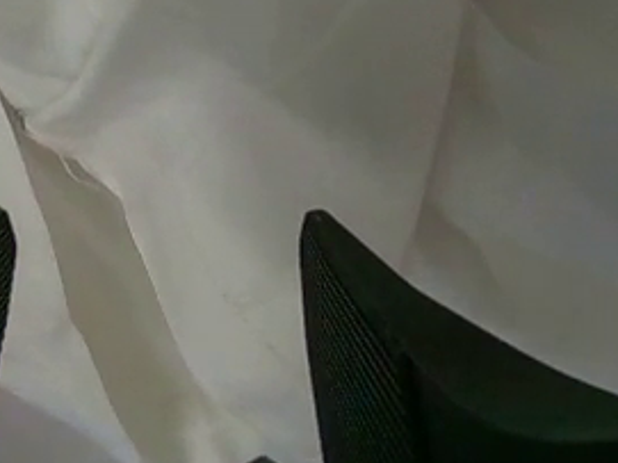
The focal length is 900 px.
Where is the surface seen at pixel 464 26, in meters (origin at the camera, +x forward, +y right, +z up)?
(0.184, 0.031, 0.042)

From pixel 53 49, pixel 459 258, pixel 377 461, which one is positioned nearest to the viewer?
pixel 377 461

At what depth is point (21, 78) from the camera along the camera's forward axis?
0.671 ft

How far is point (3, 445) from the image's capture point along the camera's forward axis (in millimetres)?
531

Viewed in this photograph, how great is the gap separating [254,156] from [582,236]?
7.6 centimetres

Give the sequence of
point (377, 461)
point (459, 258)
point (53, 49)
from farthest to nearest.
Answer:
point (459, 258)
point (53, 49)
point (377, 461)

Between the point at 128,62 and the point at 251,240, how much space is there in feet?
0.18

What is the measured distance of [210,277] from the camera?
23.5 centimetres

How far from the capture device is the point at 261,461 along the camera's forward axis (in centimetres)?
38.5

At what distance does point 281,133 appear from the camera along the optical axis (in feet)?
0.65

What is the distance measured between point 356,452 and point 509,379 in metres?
0.03

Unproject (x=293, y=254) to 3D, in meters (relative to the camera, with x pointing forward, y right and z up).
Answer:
(0.217, -0.004, -0.005)

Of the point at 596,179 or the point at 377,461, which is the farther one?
the point at 596,179

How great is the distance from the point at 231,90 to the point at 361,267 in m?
0.09

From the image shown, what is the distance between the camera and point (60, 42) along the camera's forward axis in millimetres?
190

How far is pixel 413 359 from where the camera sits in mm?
89

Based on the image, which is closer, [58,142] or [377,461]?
[377,461]

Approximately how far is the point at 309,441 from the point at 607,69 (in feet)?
0.47

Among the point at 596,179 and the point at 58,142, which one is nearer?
the point at 596,179

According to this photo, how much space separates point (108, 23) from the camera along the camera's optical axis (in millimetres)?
180

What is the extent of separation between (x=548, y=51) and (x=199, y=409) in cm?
17.0

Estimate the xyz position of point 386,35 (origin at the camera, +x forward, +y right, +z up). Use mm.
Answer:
(169, 14, 37)

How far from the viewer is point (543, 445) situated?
0.05 m
